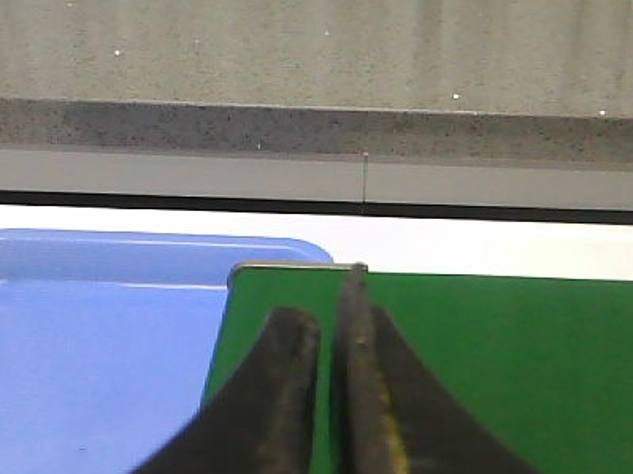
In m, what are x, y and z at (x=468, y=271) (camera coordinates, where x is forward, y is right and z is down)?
(0.573, 0.112, 0.025)

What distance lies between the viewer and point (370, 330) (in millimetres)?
103

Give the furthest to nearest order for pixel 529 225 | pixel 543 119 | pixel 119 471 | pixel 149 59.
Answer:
pixel 149 59 → pixel 529 225 → pixel 543 119 → pixel 119 471

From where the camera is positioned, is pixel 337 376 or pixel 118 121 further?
pixel 118 121

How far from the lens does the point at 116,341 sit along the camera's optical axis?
19.44 inches

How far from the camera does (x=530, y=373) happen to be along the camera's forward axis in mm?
376

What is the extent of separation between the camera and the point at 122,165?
627 millimetres

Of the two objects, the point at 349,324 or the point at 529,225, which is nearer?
the point at 349,324

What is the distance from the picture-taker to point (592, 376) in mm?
374

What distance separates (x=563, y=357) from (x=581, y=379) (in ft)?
0.053

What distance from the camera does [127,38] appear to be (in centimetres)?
72.5

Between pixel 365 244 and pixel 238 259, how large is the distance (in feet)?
0.381

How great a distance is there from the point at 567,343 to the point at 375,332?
0.318m

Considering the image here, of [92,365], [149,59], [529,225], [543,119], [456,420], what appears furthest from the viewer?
[149,59]

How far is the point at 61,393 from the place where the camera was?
456 mm

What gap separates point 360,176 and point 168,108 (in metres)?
0.160

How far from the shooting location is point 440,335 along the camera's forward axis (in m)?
0.401

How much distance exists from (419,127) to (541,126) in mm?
92

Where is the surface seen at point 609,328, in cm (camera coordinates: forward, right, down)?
(40.4, 15.1, 4.7)

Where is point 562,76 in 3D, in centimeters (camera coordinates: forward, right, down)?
(65.9, 21.2, -13.8)

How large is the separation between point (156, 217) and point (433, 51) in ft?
0.974

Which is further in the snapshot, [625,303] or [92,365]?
[92,365]

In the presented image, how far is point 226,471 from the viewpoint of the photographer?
72mm
